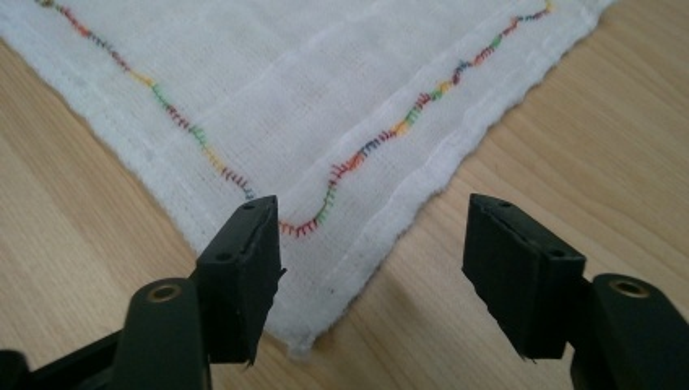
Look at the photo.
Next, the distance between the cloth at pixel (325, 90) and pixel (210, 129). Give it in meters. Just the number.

0.05

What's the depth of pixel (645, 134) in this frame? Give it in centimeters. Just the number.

18

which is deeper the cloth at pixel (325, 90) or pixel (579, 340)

cloth at pixel (325, 90)

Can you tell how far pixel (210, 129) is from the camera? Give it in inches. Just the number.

6

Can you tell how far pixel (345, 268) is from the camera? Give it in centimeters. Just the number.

13

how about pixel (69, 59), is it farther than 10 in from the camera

No

